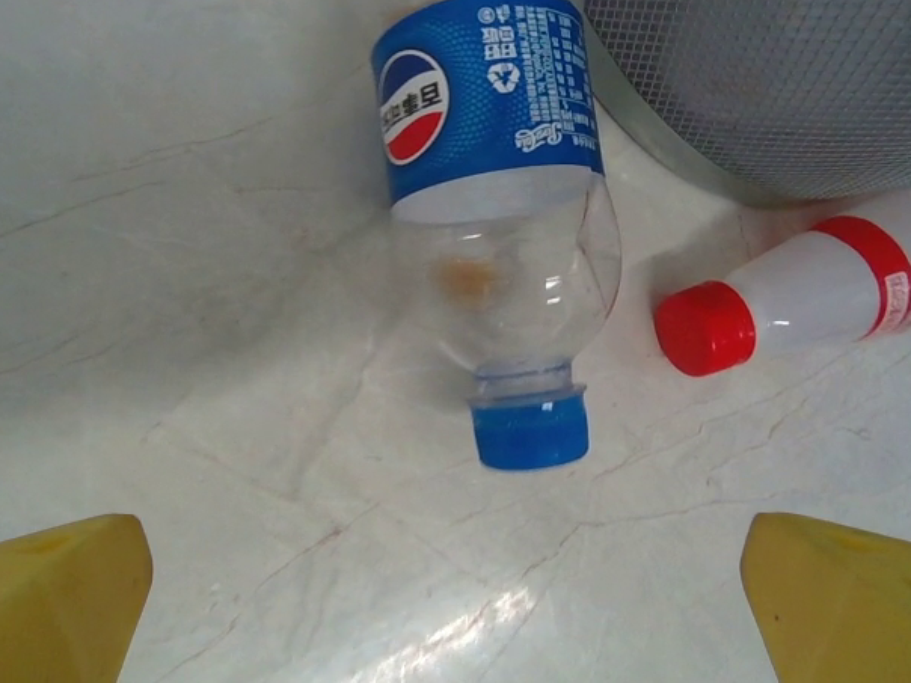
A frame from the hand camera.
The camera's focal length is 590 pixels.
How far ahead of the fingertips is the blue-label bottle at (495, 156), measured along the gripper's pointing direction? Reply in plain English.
67 mm or so.
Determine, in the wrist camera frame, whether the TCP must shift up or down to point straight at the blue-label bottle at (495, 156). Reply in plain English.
Head up to aim at the blue-label bottle at (495, 156).
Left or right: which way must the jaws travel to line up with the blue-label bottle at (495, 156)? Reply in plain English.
Right, no doubt.
